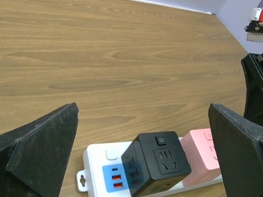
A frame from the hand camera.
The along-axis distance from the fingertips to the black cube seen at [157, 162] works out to 2.1cm.
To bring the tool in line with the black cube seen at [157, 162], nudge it right.
